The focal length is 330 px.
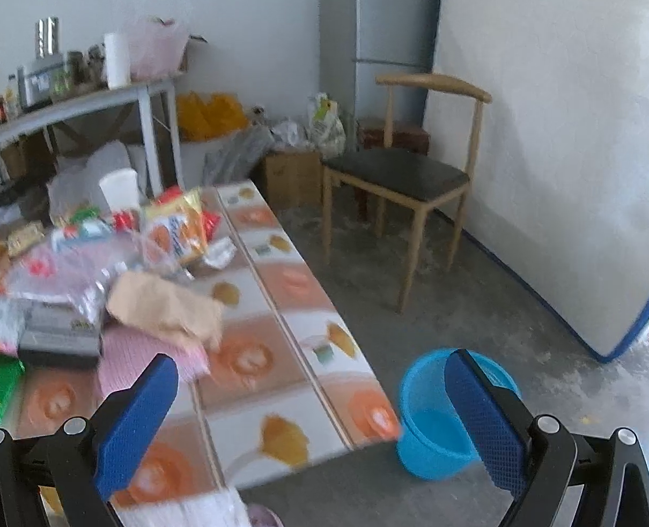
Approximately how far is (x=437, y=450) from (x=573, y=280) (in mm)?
891

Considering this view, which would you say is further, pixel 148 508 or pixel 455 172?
pixel 455 172

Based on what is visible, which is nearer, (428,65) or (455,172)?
(455,172)

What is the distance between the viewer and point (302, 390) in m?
0.264

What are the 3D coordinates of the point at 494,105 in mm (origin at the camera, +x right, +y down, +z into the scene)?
(748, -684, 1182)

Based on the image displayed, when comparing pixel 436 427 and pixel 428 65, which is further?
pixel 428 65

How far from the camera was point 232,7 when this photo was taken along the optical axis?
64.79 inches

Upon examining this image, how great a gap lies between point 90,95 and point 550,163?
1.551m

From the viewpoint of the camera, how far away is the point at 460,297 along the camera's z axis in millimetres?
1129

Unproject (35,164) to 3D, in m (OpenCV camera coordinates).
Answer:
(-1.737, -0.608, 1.355)

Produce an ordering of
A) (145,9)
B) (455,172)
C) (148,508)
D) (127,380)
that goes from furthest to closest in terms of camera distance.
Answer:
(145,9), (455,172), (127,380), (148,508)

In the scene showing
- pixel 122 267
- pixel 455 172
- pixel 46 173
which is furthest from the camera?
pixel 46 173

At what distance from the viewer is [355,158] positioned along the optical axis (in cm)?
107.0

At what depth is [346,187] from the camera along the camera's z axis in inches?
76.27

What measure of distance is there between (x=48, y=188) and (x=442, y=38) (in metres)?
2.075

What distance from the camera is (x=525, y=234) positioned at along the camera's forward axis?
1.148 m

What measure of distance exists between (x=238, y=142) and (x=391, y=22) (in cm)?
108.8

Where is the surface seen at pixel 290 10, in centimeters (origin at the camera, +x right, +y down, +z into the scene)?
(-20.3, -172.4, 176.0)

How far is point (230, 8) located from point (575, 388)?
265.2 cm

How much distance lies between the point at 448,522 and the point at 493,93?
59.91 inches

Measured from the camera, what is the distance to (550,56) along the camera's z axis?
0.838 metres

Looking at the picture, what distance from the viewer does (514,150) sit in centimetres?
113.4

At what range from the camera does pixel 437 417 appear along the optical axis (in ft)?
2.335
